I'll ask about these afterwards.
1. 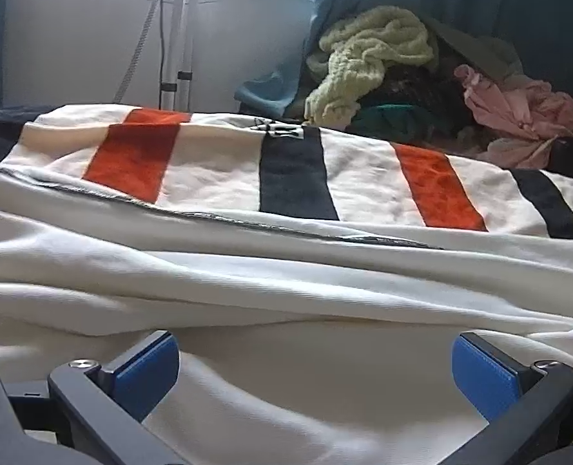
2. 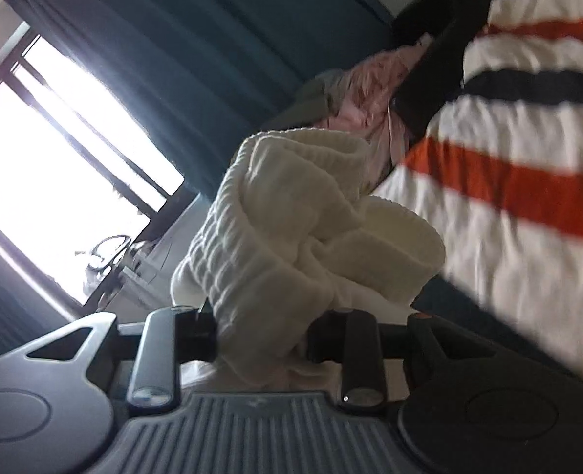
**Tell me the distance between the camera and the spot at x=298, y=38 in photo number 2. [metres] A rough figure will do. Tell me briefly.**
It's 1.68m away.

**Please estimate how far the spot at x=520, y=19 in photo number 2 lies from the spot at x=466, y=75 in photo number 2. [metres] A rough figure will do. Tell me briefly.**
They're about 0.21m apart.

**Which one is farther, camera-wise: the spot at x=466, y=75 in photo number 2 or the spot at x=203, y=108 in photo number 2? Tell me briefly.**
the spot at x=203, y=108 in photo number 2

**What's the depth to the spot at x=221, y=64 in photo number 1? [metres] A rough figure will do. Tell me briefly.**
I'd estimate 1.73m.

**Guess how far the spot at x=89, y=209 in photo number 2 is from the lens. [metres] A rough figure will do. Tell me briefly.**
Depth: 1.83m.

